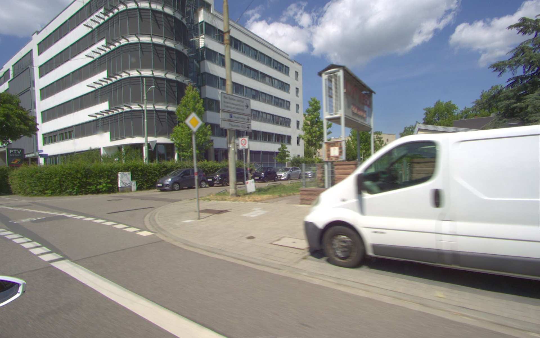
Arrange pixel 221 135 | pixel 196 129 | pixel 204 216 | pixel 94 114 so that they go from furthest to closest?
pixel 221 135 > pixel 94 114 > pixel 204 216 > pixel 196 129

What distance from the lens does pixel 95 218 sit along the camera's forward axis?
29.0 feet

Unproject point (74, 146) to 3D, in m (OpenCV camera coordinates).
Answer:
(-24.34, -3.28, 34.31)

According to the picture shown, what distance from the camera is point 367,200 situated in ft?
13.2

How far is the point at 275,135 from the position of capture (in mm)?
47783

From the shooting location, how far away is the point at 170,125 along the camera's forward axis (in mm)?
27572

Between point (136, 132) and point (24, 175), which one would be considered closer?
point (24, 175)

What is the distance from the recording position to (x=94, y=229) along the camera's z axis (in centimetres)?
721

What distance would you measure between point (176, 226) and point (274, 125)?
4170cm

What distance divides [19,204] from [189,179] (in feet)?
29.8

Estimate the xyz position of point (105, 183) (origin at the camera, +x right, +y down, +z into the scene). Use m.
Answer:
(-11.05, 0.59, 18.53)

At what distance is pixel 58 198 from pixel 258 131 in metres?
30.4

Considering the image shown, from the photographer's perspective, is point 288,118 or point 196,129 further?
point 288,118

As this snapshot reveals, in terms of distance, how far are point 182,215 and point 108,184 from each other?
1234 centimetres

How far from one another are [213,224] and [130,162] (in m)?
17.8

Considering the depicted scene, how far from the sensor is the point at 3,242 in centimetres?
608

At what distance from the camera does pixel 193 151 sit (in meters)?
25.4

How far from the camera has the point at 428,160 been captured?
3.52 metres

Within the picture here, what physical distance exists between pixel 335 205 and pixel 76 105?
39.0m

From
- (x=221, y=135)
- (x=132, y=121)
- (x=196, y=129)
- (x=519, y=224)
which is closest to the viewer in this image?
(x=519, y=224)

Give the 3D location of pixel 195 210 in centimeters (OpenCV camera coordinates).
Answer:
(-267, 126, 983)

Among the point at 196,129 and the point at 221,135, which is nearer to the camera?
the point at 196,129

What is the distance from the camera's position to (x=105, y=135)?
97.1 feet
